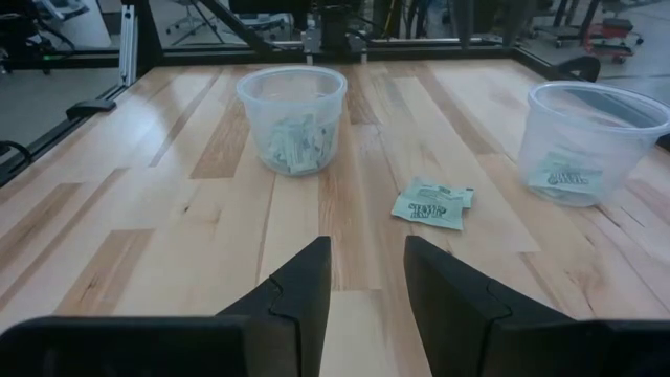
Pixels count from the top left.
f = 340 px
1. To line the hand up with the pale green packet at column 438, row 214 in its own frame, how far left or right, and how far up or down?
Right 7.9 cm, down 7.1 cm
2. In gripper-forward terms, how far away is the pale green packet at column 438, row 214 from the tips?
About 17.9 cm
